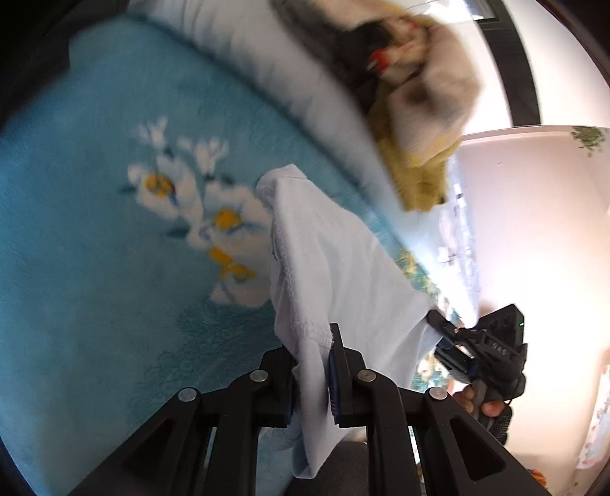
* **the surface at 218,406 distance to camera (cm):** 6
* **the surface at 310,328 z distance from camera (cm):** 10
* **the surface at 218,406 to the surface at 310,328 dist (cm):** 5
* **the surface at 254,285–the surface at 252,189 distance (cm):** 9
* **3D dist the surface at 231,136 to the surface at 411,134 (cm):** 21
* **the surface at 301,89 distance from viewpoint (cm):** 22
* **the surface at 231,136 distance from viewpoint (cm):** 20
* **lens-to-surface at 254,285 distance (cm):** 21
